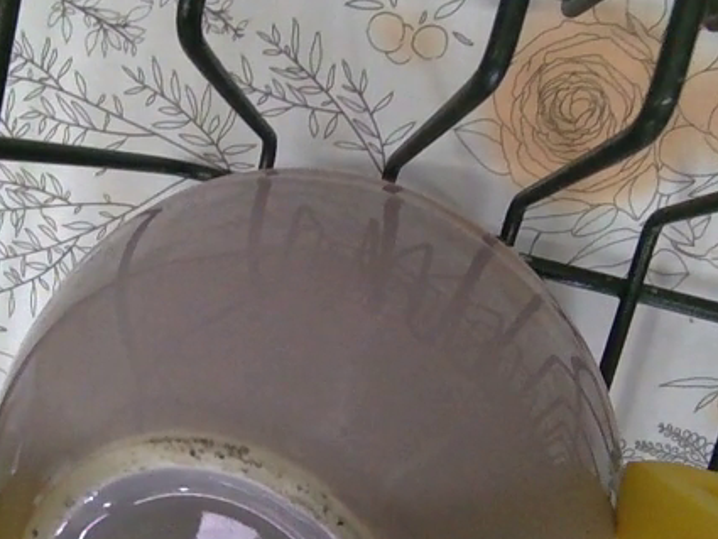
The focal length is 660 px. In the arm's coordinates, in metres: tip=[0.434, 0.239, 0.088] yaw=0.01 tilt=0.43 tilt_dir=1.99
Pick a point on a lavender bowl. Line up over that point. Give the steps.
Lavender bowl: pixel (289, 347)
Spot straight below the gripper: (302, 497)
Offset right in the picture ≈ 0.001 m
Offset up in the picture ≈ 0.024 m
Picture right, in the arm's axes = (cos(yaw), sin(yaw)) = (cos(0.01), sin(0.01)) = (1.000, 0.010)
Picture up, in the arm's axes = (-sin(yaw), cos(yaw)) = (-0.010, 1.000)
Move = offset right × picture right + offset up × picture up = 0.001 × (1.000, 0.010) + 0.024 × (-0.010, 1.000) = (0.001, 0.024) m
New position = tip + move = (0.434, 0.239) + (0.001, 0.024) = (0.435, 0.263) m
Length of the move = √(0.001² + 0.024²) = 0.024 m
Lined up before moving (within 0.02 m)? 0.024 ≥ 0.02, so no
